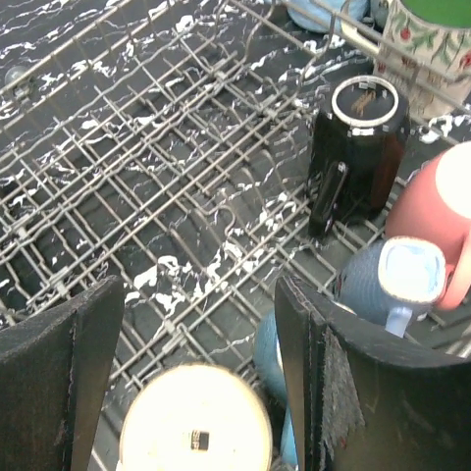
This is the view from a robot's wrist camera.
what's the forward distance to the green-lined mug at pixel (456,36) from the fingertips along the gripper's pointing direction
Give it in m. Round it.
0.25 metres or so.

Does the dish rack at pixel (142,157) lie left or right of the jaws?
My answer: left.

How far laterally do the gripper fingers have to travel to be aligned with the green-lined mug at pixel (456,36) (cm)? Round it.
Probably 21 centimetres to the right.

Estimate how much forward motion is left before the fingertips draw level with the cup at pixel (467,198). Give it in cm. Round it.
That'd be 10 centimetres.

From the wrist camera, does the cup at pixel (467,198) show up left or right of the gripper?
My answer: right.

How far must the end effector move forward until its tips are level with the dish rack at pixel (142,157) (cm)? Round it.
Still 27 centimetres.

